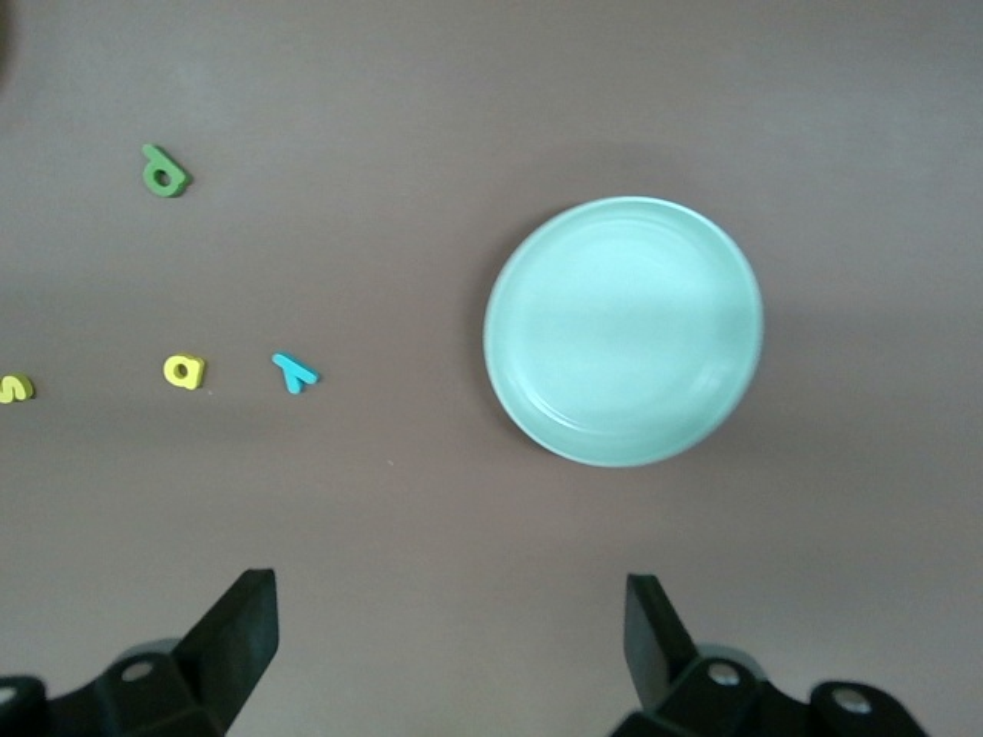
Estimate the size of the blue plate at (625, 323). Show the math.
Actual size ≈ 20.0 cm
Opposite edges: (484, 331), (762, 331)
Size in pixels = 762 − 484 = 278 px
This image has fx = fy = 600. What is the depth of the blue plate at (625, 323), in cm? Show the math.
Distance = focal length × actual size / size in pixels = 600 × 20.0 / 278 = 43.2 cm
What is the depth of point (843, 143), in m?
0.416
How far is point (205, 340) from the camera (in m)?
0.441
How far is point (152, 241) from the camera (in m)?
0.421
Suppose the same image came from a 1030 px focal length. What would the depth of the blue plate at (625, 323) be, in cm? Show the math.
Distance = focal length × actual size / size in pixels = 1030 × 20.0 / 278 = 74.1 cm
